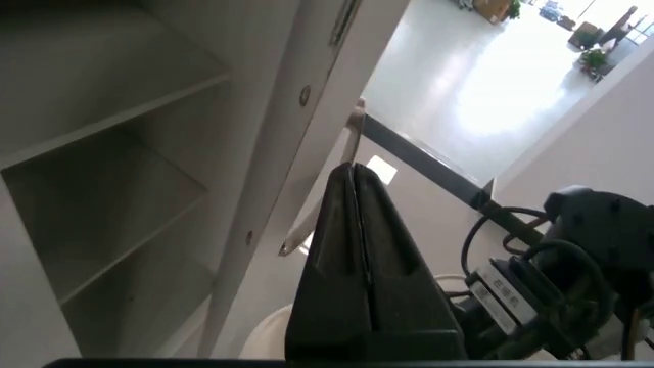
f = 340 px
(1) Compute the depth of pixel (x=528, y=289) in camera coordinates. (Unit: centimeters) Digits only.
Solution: 19.7
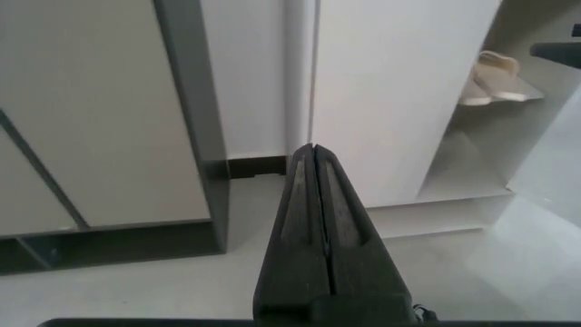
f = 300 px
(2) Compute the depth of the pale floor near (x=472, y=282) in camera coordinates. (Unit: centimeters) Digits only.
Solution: 66.0
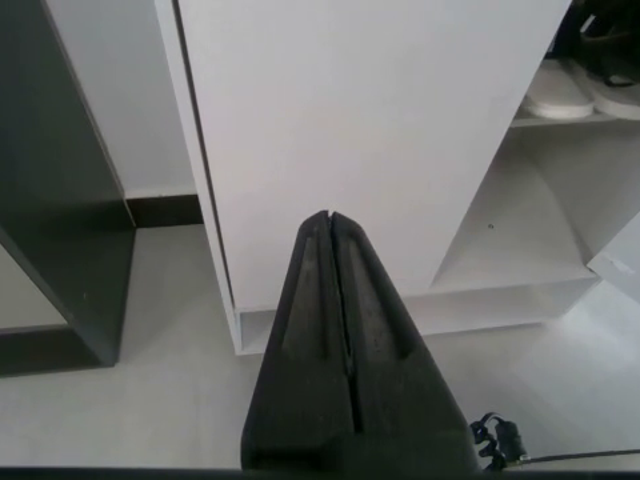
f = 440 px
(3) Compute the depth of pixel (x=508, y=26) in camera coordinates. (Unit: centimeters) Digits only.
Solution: 28.4
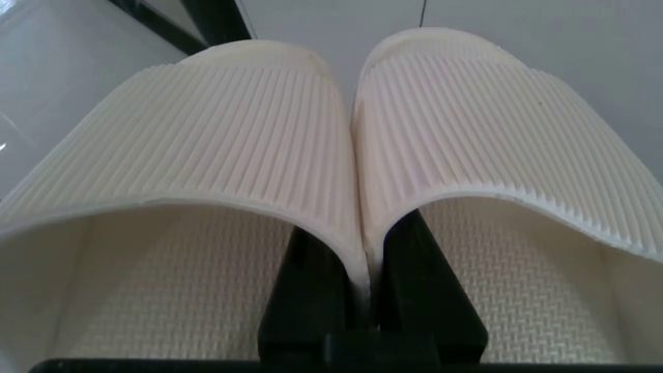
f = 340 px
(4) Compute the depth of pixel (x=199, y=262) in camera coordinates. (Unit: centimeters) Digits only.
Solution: 13.1
